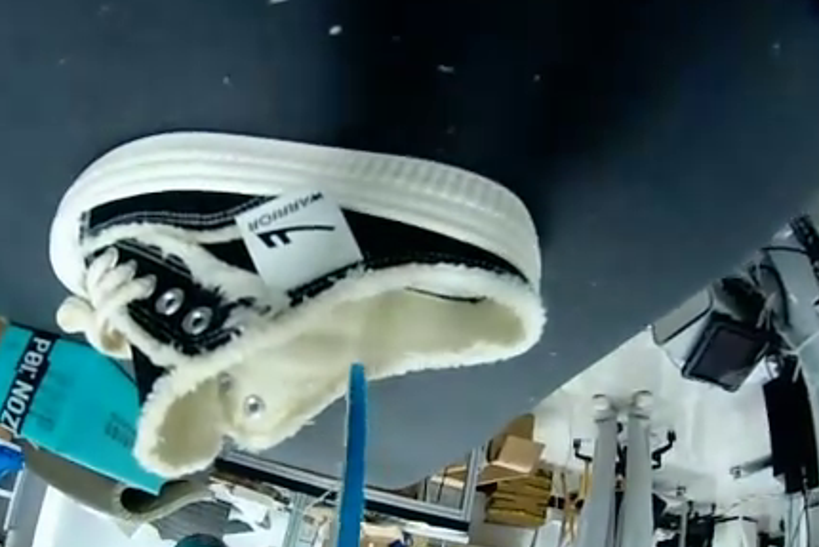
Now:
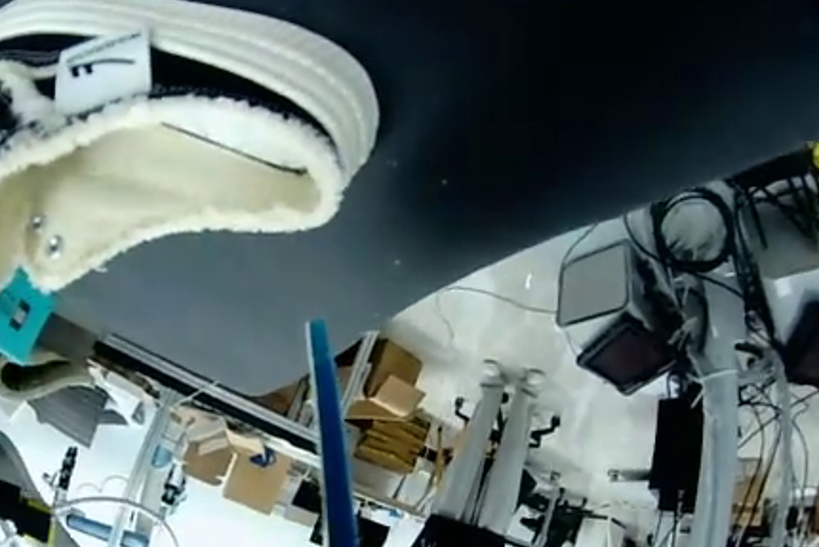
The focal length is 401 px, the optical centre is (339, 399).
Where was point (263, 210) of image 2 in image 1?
[465, 348]
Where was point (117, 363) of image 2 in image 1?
[243, 476]
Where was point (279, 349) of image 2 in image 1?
[430, 445]
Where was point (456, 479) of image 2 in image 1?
[591, 521]
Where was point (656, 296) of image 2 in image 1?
[733, 283]
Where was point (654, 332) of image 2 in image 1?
[743, 322]
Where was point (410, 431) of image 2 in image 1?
[534, 485]
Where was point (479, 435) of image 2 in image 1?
[604, 472]
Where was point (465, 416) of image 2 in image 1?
[586, 456]
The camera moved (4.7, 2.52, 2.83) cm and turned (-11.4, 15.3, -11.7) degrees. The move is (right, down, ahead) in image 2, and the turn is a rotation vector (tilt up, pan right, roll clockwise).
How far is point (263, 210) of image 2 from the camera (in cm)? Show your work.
Match in image 1: (465, 348)
Lens distortion: too large to triangulate
Estimated depth ≈ 14.4 cm
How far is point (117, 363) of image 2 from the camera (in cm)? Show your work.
Match in image 1: (243, 476)
Lens distortion: too large to triangulate
Estimated depth ≈ 126.8 cm
